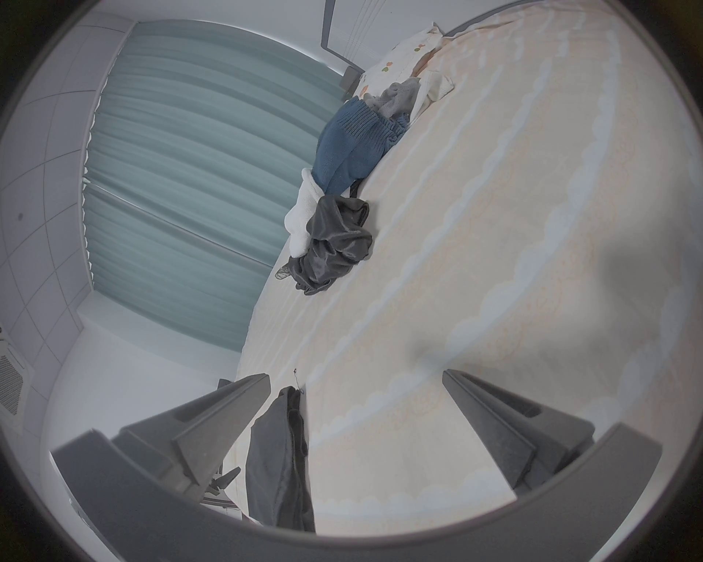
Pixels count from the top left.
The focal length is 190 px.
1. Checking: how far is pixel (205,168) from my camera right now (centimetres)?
around 113 centimetres
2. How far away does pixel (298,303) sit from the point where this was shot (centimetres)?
around 42 centimetres
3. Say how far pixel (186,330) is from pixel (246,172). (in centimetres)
around 216 centimetres
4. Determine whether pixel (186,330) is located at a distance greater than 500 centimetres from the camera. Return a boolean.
false
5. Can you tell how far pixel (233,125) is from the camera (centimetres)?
around 101 centimetres
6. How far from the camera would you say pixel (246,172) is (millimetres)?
around 1252 millimetres
